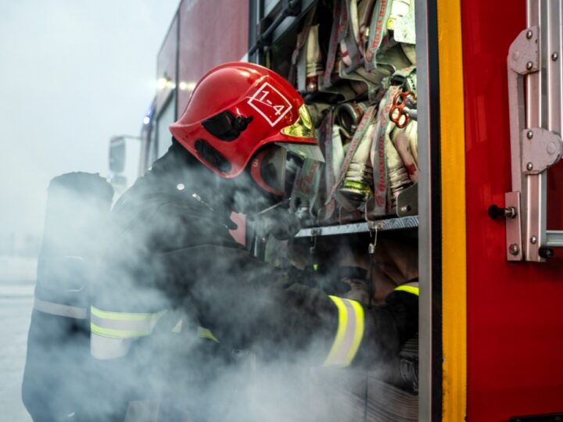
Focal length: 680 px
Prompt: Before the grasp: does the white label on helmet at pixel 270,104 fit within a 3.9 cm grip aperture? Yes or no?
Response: No

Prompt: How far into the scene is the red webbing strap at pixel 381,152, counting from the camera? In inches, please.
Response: 63.5 in

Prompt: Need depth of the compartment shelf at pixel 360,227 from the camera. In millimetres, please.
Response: 1631 mm

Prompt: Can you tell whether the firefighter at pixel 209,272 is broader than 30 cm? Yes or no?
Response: Yes

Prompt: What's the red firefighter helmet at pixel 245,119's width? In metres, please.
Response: 0.259 m

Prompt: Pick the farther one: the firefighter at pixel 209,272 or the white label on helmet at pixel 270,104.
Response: The white label on helmet

